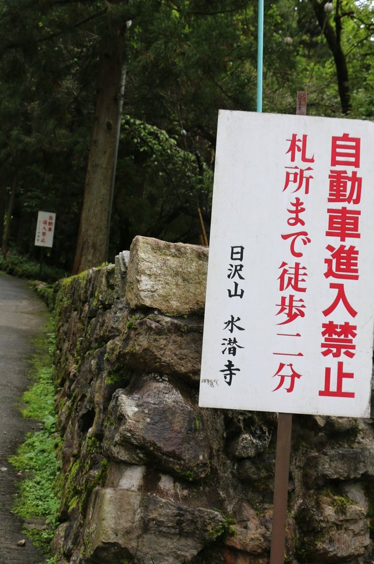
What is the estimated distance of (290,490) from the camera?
10.1 feet

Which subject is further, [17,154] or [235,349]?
[17,154]

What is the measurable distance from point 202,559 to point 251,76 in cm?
998

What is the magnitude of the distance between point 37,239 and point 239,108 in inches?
340

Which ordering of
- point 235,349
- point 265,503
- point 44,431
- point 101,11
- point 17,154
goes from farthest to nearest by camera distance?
point 17,154 → point 101,11 → point 44,431 → point 265,503 → point 235,349

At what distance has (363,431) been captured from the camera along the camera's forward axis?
326cm

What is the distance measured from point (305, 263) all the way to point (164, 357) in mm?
906

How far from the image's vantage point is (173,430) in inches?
115

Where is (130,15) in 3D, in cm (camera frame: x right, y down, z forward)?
(-88, -413, 931)

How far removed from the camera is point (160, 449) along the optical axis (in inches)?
113

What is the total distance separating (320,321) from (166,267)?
96cm

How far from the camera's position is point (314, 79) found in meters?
14.7

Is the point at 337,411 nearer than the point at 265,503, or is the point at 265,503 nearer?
the point at 337,411

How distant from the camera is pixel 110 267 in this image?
440 centimetres

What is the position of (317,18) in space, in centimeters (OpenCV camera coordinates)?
(305, -616, 1394)

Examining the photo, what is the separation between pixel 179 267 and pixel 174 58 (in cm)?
701

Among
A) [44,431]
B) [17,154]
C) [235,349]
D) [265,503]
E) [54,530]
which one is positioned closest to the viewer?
[235,349]

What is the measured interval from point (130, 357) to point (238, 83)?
863cm

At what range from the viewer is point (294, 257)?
255 cm

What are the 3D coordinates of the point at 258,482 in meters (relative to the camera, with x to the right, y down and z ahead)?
(0.35, 0.99, 3.01)

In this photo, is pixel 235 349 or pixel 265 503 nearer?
pixel 235 349

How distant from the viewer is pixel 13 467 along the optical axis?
472cm

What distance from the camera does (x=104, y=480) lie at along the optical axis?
306 centimetres
